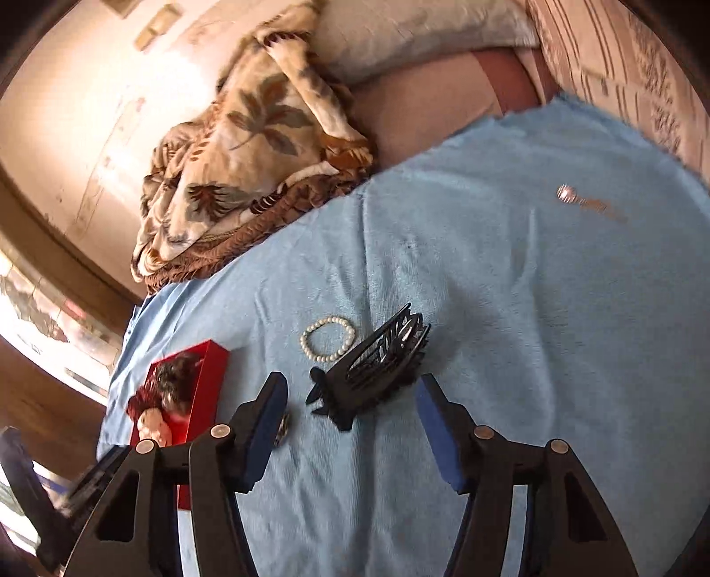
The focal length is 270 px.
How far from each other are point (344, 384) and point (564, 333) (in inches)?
6.58

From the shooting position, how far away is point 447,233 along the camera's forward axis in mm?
262

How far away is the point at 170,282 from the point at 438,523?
0.770 m

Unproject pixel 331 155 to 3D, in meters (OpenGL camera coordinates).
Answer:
(-0.032, 0.259, -0.416)

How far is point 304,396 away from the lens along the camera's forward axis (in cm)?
25.1

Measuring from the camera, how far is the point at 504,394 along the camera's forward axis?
0.157 m

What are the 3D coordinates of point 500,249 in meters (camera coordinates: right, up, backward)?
(0.136, 0.052, -0.217)

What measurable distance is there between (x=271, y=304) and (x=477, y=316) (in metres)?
0.265

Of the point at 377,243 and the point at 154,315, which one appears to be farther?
the point at 154,315

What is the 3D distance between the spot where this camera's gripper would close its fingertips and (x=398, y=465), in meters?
0.093

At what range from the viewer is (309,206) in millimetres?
477

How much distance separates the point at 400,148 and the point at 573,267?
0.356 m

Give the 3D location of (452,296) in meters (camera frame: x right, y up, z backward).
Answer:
(0.088, 0.008, -0.222)

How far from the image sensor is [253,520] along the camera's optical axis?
19.1 centimetres

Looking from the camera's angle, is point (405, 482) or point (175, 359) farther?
point (175, 359)

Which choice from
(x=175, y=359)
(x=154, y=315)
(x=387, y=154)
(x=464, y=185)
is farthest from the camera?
(x=154, y=315)

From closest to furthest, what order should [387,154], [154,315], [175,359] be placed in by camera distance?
[175,359] → [387,154] → [154,315]

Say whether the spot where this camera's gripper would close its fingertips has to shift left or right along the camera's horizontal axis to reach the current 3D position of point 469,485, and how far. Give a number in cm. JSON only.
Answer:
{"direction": "right", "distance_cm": 2.8}

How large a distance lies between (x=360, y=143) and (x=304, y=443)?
43.0 cm

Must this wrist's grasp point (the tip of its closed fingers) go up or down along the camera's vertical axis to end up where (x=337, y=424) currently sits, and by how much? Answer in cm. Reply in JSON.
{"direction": "down", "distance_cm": 5.1}

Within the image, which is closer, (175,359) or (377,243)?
(377,243)

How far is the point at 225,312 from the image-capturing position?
0.429 metres

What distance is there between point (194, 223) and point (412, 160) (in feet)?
1.389

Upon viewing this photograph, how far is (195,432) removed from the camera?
0.266m

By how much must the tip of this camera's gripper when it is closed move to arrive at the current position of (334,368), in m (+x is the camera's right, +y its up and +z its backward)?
(-0.013, -0.010, -0.073)

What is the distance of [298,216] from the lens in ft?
1.598

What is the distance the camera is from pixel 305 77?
10.96 inches
